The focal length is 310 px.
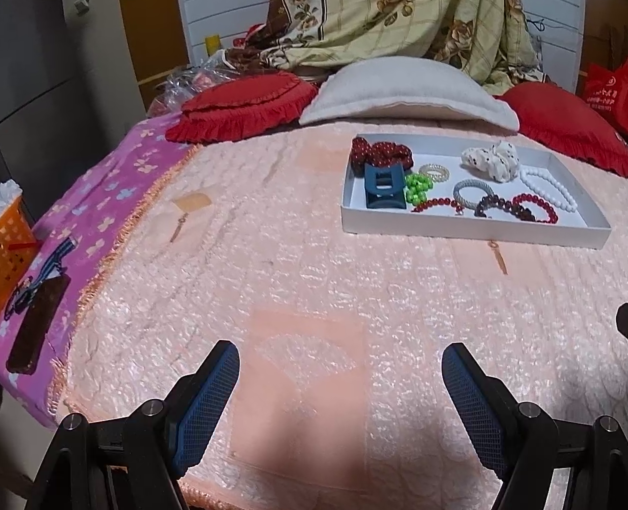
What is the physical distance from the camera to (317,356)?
0.226 meters

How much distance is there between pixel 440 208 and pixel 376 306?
16.2cm

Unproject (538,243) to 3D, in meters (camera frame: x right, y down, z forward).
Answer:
(0.252, -0.017, 0.281)

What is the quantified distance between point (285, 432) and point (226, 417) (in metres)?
0.046

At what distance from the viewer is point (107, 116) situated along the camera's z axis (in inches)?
53.04

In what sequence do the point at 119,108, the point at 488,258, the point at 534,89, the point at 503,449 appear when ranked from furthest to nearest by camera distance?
the point at 119,108
the point at 534,89
the point at 488,258
the point at 503,449

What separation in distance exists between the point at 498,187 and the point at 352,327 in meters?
0.292

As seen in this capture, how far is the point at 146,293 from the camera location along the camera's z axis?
0.299 m

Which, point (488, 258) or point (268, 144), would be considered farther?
point (268, 144)

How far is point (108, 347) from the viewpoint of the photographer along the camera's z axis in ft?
0.819

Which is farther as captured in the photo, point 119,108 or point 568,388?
point 119,108

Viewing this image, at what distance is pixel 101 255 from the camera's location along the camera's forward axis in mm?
371

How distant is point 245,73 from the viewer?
88.4 centimetres

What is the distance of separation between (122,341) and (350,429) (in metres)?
0.229

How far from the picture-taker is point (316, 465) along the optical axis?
16.5 cm

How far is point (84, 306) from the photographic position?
28.7cm

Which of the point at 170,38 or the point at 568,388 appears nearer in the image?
the point at 568,388

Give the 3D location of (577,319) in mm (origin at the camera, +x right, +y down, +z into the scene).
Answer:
(243, 57, 203)

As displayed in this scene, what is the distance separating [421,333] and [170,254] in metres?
0.288

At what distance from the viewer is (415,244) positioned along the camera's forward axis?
0.303 metres

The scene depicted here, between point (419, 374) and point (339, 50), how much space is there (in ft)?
3.401

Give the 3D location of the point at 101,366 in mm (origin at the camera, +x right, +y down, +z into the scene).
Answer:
(-210, 103, 233)

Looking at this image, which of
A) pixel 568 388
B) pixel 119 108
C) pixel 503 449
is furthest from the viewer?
pixel 119 108
